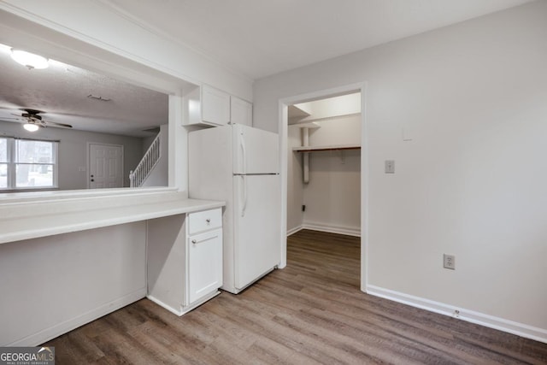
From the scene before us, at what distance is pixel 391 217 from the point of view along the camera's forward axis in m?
2.20

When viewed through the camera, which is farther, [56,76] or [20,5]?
[56,76]

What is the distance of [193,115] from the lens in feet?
7.93

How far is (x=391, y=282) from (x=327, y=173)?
273 cm

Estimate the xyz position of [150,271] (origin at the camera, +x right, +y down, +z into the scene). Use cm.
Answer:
(-114, 83, 222)

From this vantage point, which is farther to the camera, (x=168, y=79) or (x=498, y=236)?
(x=168, y=79)

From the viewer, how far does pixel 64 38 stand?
1561 millimetres

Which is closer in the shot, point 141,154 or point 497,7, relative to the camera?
point 497,7

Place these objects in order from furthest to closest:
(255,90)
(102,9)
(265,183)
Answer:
(255,90) > (265,183) > (102,9)

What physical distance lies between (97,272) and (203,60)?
216cm

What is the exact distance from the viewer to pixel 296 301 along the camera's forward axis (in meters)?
2.16

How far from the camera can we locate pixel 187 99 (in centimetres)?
247

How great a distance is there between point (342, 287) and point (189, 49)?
279cm

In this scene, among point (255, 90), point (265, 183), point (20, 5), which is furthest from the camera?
point (255, 90)

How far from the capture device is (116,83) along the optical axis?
10.6 ft

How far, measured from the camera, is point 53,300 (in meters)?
1.69

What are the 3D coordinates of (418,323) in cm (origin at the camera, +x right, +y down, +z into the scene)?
(112, 109, 184)

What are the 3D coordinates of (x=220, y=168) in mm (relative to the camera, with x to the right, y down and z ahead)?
(-522, -134, 2326)

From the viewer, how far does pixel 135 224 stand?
2.16 metres

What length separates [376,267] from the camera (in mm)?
2285

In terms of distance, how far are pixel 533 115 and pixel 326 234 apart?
3.24m

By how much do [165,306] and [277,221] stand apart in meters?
1.38

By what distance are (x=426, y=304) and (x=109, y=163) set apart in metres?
8.62
